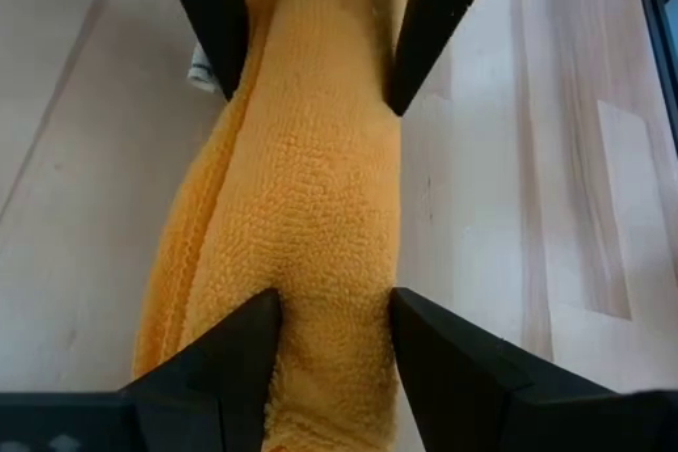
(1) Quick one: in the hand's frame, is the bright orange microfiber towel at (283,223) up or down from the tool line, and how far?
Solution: 2.1 cm up
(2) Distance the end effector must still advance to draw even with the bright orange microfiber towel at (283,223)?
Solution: 0.7 cm
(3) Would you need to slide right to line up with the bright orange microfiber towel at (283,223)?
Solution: no
